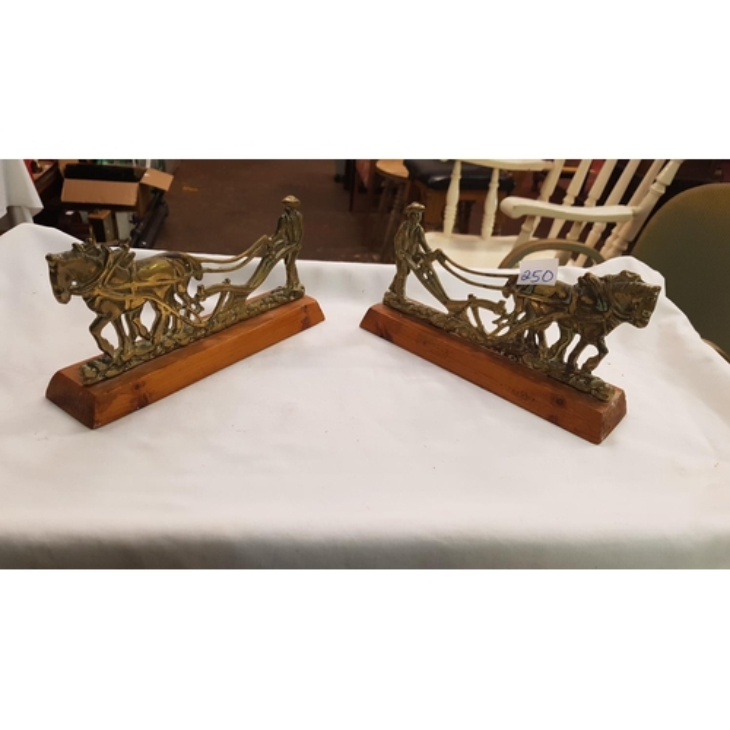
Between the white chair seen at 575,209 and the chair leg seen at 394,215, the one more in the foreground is the white chair.
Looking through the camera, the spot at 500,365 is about 1.24 m away.
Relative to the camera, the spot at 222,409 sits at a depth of 1.18 m.
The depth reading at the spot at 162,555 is 0.99 m.
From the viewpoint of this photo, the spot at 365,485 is 1.06 m away.
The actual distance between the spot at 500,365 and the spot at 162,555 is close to 0.58 m.
